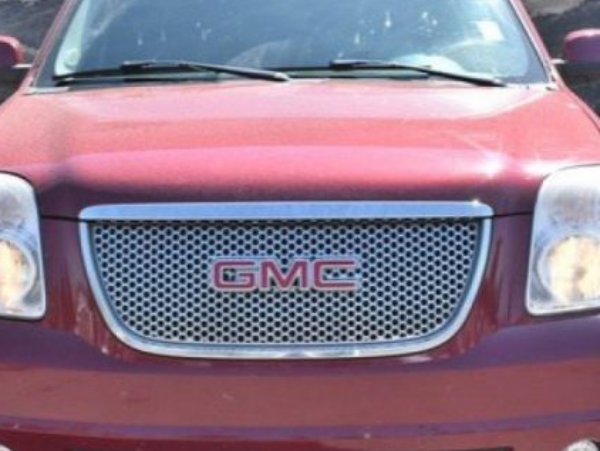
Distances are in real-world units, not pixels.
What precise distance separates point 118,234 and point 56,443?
0.51m

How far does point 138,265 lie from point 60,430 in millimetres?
421

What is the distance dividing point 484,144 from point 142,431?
3.58 feet

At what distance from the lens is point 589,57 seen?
16.3 ft

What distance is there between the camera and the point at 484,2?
4.66 metres

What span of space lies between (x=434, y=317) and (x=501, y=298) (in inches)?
6.4

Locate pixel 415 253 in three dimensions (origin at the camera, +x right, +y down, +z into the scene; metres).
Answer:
(0.27, 0.07, 3.26)

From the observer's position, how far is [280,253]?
128 inches

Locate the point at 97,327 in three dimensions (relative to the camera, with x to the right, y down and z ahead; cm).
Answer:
(-47, 24, 324)

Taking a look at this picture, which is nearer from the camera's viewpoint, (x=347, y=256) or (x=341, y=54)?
(x=347, y=256)

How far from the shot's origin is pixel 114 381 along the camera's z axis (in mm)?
3190

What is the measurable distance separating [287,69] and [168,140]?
3.05ft

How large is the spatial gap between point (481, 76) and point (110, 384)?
64.9 inches

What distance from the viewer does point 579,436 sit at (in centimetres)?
328

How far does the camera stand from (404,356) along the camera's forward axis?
321 cm

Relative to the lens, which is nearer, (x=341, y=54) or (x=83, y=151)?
(x=83, y=151)

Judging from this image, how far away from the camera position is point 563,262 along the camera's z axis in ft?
10.9

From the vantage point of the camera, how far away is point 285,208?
3227 mm

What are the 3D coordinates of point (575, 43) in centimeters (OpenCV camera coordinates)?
(98, -65, 502)

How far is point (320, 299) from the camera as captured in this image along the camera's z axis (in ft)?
10.6

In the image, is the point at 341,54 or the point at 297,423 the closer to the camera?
the point at 297,423
